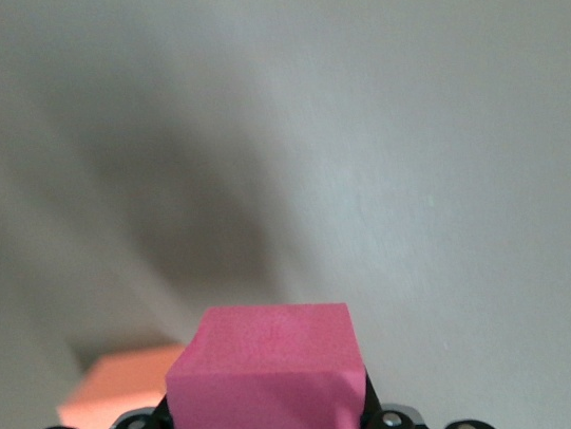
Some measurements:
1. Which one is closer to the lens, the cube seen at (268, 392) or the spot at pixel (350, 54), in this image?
The cube seen at (268, 392)
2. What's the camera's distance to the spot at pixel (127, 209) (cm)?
26.5 cm
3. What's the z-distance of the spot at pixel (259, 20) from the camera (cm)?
25.0 cm
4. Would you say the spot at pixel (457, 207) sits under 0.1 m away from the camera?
No
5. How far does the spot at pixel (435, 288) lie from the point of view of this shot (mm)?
277 mm
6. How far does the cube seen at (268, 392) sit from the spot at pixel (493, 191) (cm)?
22.2 cm
